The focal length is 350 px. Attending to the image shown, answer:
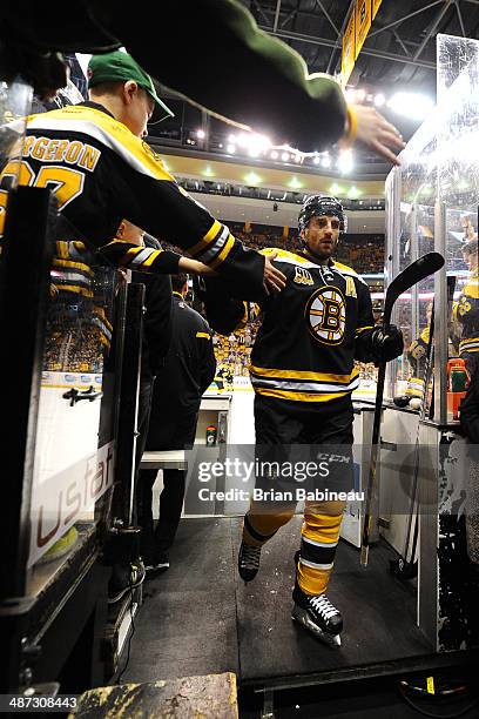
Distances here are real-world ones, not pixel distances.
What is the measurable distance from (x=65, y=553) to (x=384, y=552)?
6.55 ft

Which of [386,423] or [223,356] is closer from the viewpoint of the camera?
[386,423]

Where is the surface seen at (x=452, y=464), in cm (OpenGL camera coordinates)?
(87, -43, -143)

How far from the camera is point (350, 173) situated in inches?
299

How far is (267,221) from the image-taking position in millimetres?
9750

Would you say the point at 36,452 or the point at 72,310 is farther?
the point at 72,310

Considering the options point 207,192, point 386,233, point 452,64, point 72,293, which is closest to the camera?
point 72,293

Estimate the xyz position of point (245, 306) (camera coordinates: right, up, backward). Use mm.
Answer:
(26, 219, -1439)

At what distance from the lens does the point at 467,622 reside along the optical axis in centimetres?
135

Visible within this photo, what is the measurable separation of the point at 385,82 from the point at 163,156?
4.27 metres

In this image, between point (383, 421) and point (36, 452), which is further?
point (383, 421)

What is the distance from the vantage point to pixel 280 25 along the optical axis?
5.34 m

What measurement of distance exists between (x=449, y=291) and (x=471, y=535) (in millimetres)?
992

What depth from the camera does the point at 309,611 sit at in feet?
4.62

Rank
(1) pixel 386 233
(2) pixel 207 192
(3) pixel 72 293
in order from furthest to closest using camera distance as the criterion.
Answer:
(2) pixel 207 192 > (1) pixel 386 233 > (3) pixel 72 293

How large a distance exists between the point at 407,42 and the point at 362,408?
6.38 metres

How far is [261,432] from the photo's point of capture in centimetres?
155

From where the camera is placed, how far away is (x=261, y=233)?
10.2 m

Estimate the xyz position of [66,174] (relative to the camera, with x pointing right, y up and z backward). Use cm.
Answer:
(-35, 38, -72)

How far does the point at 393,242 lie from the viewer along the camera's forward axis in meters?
2.58

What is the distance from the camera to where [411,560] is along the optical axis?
5.84 ft

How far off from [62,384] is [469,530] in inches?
61.9

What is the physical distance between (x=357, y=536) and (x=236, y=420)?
53.2 inches
